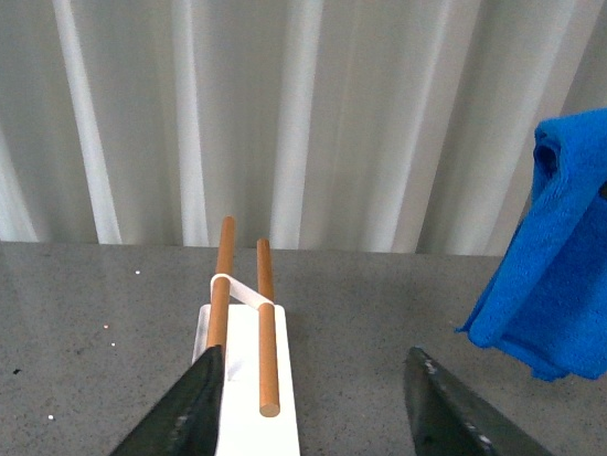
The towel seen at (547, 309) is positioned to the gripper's right.
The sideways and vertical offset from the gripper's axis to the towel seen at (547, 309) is 219 mm to the right and 135 mm down.
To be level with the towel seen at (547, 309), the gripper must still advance 214 mm.
